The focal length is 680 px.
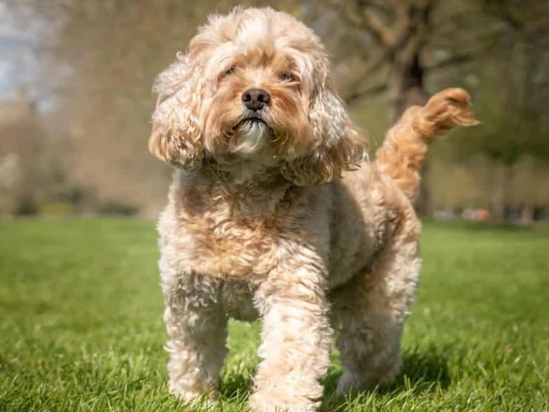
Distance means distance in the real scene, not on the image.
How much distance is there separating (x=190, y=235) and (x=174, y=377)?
0.80 m

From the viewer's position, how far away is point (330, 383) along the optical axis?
13.9 feet

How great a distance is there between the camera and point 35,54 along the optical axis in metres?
19.6

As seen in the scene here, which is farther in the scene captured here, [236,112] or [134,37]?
[134,37]

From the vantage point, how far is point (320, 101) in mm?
3287

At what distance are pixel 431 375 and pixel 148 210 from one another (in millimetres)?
41071

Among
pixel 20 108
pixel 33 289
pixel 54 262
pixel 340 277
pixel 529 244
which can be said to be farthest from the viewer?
pixel 20 108

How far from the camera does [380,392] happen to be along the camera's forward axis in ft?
12.4

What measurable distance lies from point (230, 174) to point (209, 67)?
1.69ft

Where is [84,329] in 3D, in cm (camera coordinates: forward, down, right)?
(570, 105, -160)

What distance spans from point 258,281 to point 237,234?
0.24 meters

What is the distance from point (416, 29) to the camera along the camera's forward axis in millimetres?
17050

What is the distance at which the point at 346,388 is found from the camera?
389cm

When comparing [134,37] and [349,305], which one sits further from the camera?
[134,37]

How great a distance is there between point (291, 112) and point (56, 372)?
6.64 ft

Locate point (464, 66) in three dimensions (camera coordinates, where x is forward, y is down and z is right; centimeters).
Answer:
(2246, -460, 625)

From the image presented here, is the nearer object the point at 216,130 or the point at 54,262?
the point at 216,130

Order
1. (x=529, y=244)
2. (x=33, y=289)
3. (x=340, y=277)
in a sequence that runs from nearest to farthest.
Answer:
(x=340, y=277) < (x=33, y=289) < (x=529, y=244)

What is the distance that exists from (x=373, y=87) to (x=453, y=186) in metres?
29.1

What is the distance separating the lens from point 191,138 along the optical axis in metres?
3.16

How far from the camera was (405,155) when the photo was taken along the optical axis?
14.6 feet

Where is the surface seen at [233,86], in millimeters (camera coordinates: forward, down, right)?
(3066, -538, -183)

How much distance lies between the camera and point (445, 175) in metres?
41.6
